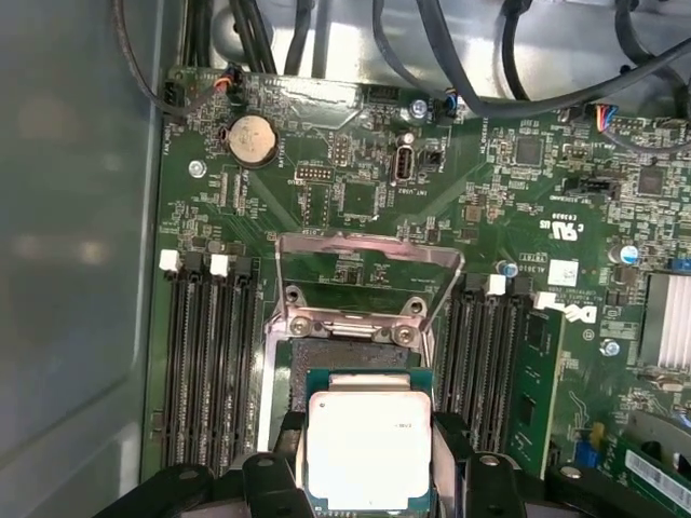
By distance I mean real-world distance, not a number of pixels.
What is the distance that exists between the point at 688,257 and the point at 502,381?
0.11m

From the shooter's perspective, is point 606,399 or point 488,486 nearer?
point 488,486

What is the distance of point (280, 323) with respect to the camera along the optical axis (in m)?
0.19

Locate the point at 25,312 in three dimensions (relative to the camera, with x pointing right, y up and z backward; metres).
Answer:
(-0.088, -0.013, -0.117)

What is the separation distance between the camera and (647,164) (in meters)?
0.20

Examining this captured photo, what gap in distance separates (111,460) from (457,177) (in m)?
0.19

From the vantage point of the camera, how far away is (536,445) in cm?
17.5

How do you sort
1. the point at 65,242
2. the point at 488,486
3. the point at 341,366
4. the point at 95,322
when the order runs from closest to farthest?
the point at 488,486, the point at 65,242, the point at 95,322, the point at 341,366

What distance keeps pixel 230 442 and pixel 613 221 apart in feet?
0.67

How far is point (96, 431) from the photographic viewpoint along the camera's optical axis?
16.1cm

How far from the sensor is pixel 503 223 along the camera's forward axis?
196 millimetres

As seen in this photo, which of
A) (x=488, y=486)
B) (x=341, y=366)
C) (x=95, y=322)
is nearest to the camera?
(x=488, y=486)

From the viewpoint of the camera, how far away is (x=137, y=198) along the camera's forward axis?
17.7 centimetres

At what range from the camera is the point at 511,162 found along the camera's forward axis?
0.638 feet

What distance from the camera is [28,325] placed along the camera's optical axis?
0.390 ft

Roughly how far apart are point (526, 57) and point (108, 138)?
188 mm

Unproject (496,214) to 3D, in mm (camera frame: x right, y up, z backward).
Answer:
(69, 23, -195)

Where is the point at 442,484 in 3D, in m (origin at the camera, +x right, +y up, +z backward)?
(0.030, -0.066, -0.128)

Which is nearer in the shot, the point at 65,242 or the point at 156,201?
the point at 65,242

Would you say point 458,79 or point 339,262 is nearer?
point 458,79

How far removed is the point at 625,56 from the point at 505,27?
0.06 m

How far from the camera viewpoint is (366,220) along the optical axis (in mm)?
194

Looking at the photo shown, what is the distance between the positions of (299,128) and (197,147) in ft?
0.15
